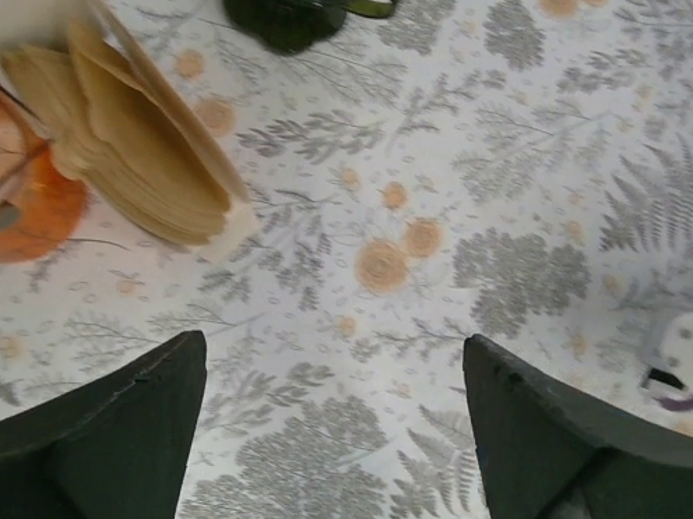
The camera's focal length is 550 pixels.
In camera coordinates, the surface at <400, 42> has a depth of 0.428 meters.
Seen from the camera, the surface at <581, 115> lies at a depth of 0.477 meters.
The surface at <315, 133> is at a depth of 0.401 meters.
